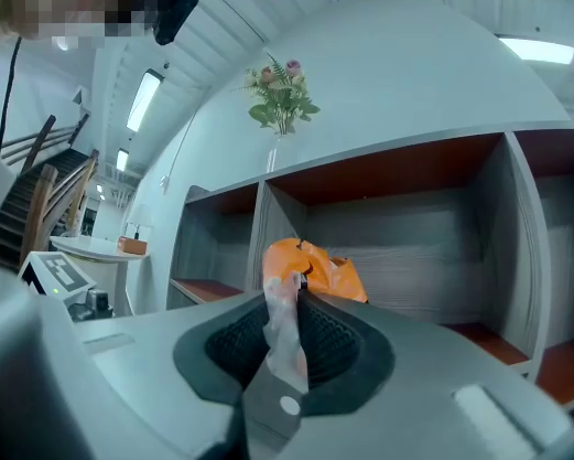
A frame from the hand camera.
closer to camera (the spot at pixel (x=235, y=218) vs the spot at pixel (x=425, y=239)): the spot at pixel (x=425, y=239)
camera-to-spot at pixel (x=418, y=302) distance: 197 millimeters
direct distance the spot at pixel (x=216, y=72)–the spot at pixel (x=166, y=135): 1528 millimeters
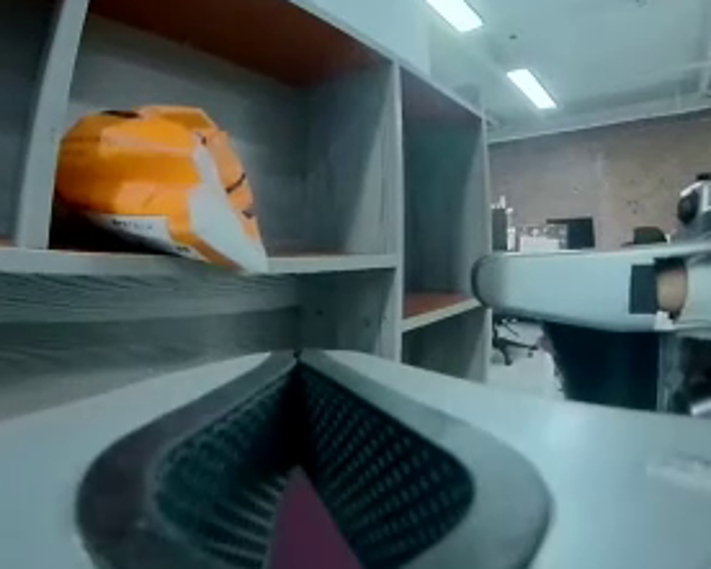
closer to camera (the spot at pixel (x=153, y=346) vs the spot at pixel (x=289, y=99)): the spot at pixel (x=153, y=346)
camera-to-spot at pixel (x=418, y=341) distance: 669 millimeters
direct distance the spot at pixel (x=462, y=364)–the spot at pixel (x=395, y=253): 318 millimeters
